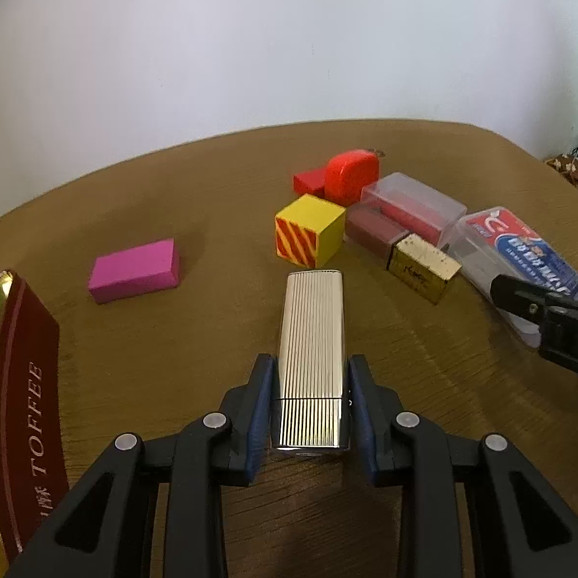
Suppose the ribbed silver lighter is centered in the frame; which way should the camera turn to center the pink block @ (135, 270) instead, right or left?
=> left
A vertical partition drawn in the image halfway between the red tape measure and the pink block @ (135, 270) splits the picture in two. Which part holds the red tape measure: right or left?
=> right
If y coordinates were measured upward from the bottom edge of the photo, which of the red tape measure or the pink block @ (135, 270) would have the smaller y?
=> the pink block
